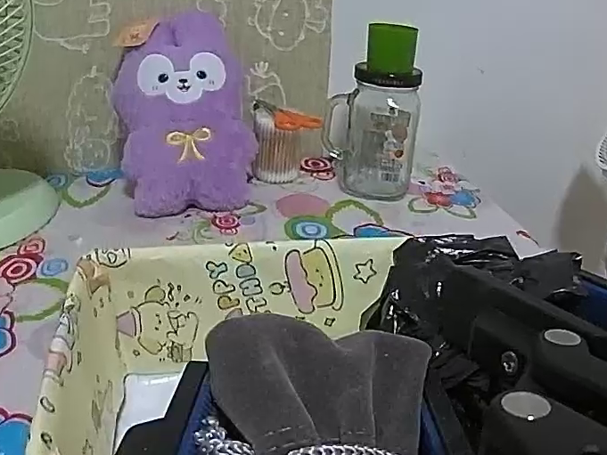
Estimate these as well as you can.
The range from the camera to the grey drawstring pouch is 99 mm.
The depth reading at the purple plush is 518 mm.
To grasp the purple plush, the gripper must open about 120 mm.
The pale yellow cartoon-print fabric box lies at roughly 302 mm from the camera.
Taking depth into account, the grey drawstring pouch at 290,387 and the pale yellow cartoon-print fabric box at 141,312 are 222 mm apart.
